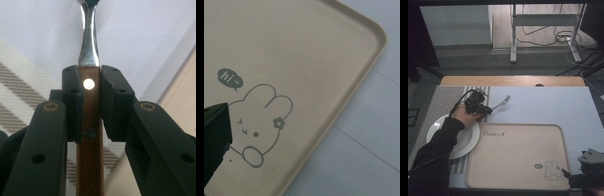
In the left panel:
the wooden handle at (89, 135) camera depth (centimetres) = 9.7
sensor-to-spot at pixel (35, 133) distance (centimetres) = 6.1
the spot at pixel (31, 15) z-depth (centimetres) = 13.8
